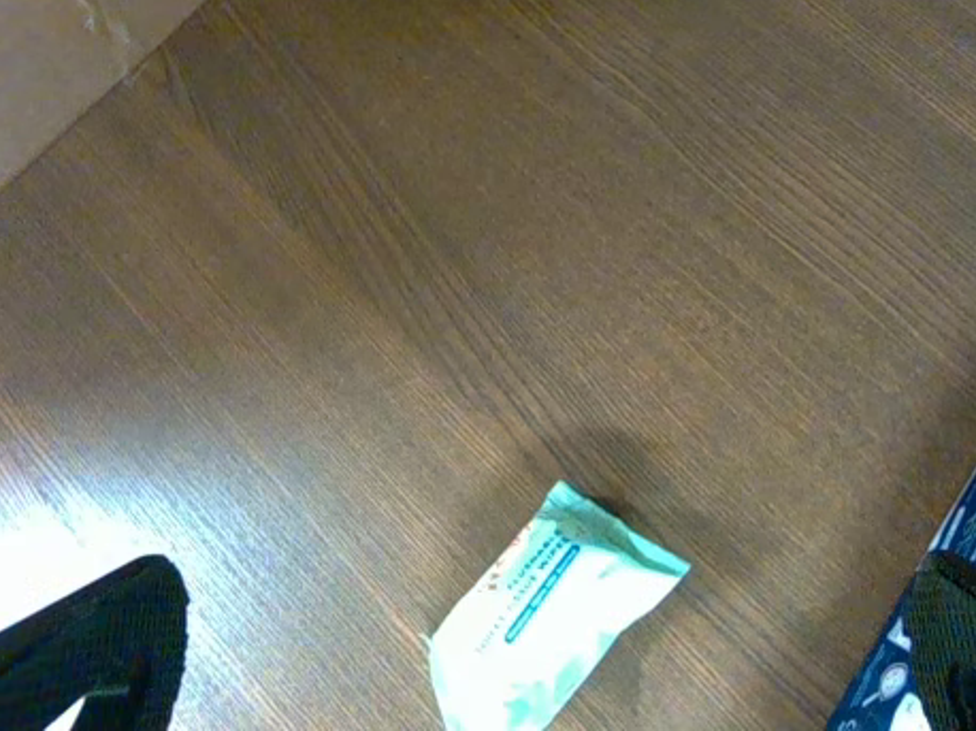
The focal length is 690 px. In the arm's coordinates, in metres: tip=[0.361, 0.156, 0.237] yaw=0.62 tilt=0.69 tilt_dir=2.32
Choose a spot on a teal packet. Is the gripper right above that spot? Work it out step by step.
Teal packet: at (578, 578)
Where the gripper would land: (622, 536)
Offset right in the image ≈ -0.018 m
Offset up in the image ≈ -0.017 m
Image right, in the arm's axes = (cos(yaw), sin(yaw)) = (cos(0.62), sin(0.62)) = (0.814, 0.581)
Image up, in the arm's axes = (-sin(yaw), cos(yaw)) = (-0.581, 0.814)
Move = offset right * image right + offset up * image up = -0.018 * (0.814, 0.581) + (-0.017) * (-0.581, 0.814) = (-0.005, -0.024) m
New position = tip + move = (0.361, 0.156) + (-0.005, -0.024) = (0.356, 0.132) m
Length of the move = sqrt((-0.005)^2 + (-0.024)^2) = 0.025 m
Lined up (within 0.02 m)? 0.025 >= 0.02, so no
